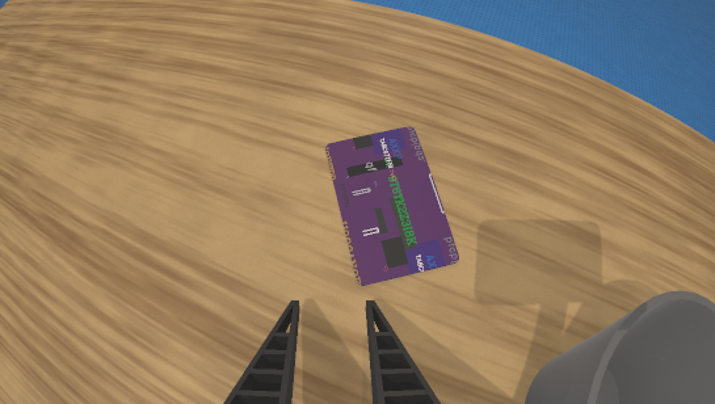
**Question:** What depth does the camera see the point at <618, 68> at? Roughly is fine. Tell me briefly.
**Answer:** The scene depth at the point at <618, 68> is 1.36 m.

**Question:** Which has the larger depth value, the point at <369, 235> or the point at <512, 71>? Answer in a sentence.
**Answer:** Measured from the camera, the farther of the point at <369, 235> and the point at <512, 71> is the point at <512, 71>.

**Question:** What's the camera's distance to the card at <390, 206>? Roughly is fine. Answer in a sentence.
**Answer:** Relative to the camera, the card at <390, 206> sits at a depth of 0.21 m.

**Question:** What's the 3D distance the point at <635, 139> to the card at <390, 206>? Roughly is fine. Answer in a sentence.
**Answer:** The estimated distance from the card at <390, 206> to the point at <635, 139> is 0.18 m.

